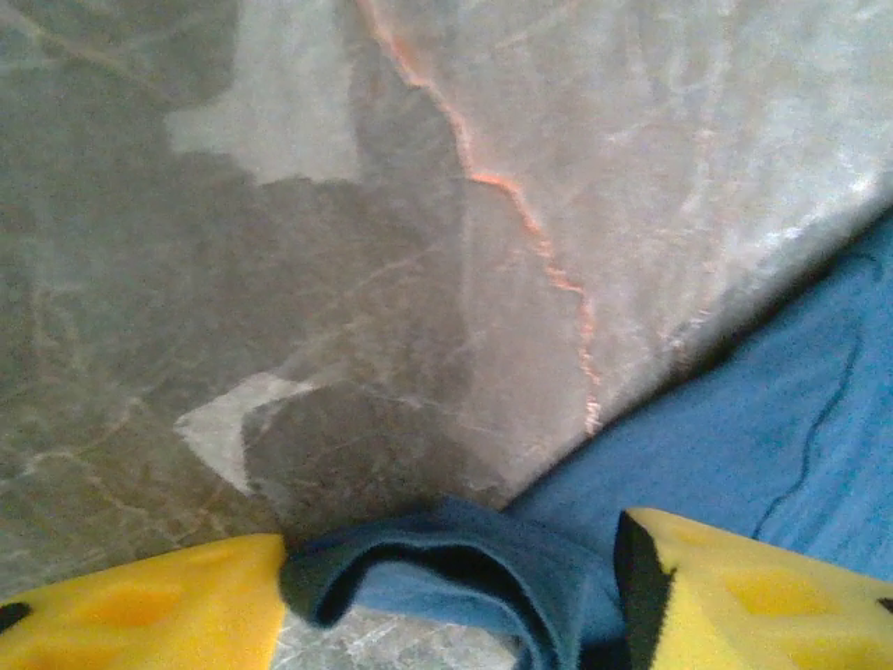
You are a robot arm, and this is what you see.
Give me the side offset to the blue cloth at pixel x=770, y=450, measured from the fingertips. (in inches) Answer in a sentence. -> The left-right offset of the blue cloth at pixel x=770, y=450 with respect to the end effector is 3.4 in right.
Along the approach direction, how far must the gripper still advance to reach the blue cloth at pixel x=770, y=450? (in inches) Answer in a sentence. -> The approach depth from the fingertips to the blue cloth at pixel x=770, y=450 is about 1.9 in.
